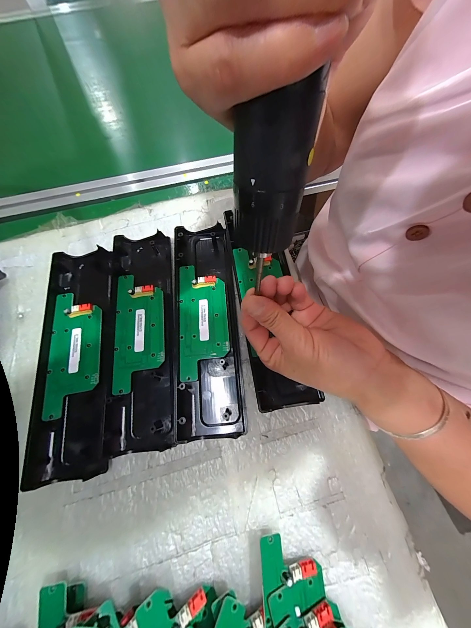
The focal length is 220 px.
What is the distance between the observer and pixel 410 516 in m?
0.840

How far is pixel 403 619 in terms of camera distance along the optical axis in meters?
0.175

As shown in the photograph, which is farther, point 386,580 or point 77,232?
point 77,232

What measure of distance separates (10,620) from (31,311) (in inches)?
10.88

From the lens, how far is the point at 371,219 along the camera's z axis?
15.8cm

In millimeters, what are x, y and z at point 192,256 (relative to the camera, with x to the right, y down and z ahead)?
(-55, -74, 289)

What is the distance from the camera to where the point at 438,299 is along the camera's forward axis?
13.2 cm

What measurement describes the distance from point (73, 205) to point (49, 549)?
16.16 inches

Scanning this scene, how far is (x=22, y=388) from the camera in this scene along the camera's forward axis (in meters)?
0.240

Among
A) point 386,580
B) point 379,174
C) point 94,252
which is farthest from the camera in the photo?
point 94,252

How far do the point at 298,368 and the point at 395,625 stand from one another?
216 mm

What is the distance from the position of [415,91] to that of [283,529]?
1.079 feet

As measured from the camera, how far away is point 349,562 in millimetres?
190

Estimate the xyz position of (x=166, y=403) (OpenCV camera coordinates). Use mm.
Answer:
(-72, 93, 233)

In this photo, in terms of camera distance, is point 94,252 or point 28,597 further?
point 94,252

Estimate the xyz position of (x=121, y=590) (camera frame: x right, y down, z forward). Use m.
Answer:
(-0.094, 0.229, 0.186)

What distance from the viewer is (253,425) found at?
0.743ft

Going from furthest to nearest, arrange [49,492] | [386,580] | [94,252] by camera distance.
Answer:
[94,252] > [49,492] > [386,580]

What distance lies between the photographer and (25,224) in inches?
13.23

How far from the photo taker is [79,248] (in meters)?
0.303

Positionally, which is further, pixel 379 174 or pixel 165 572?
pixel 165 572

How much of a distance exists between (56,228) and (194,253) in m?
0.210

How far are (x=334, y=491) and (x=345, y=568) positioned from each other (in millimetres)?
54
